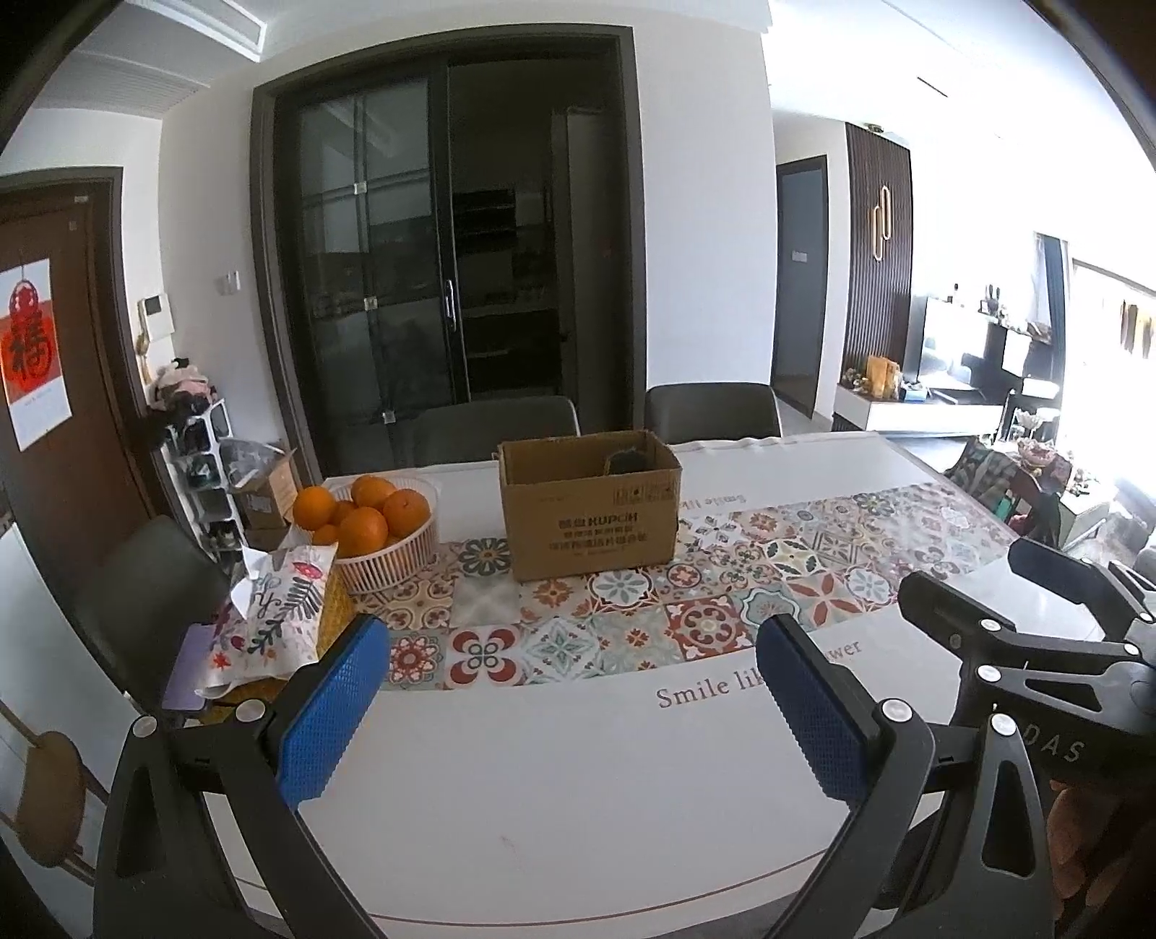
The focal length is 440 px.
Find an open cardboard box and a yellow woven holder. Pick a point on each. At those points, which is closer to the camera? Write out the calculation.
Open cardboard box: pixel (591, 510), depth ≈ 56.6 cm
Yellow woven holder: pixel (339, 612), depth ≈ 50.0 cm
Compare the depths: 50.0 < 56.6
Closer: yellow woven holder
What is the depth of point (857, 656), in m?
0.442
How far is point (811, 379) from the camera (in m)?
3.129
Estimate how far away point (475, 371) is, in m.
2.097
